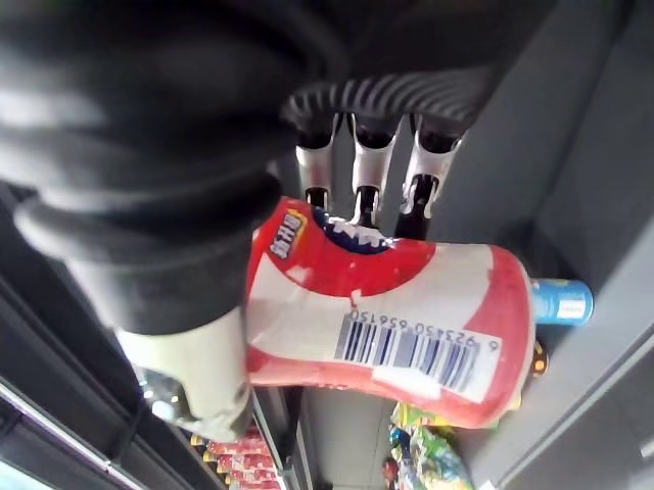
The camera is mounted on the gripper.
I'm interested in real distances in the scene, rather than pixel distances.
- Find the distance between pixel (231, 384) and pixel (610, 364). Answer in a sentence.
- As the crow flies, pixel (231, 384) to pixel (610, 364) is 496 millimeters.
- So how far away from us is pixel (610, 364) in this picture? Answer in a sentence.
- Along the camera's viewing axis, pixel (610, 364) is 379 millimeters out.
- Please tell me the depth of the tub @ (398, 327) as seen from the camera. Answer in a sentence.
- The z-distance from the camera to the tub @ (398, 327) is 93 millimeters.
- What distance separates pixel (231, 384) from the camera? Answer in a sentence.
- Pixel (231, 384) sits 82 millimeters from the camera.
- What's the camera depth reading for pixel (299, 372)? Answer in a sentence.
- The distance from the camera to pixel (299, 372) comes out to 93 millimeters.
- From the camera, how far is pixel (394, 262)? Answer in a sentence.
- Pixel (394, 262) appears at a camera distance of 101 millimeters.
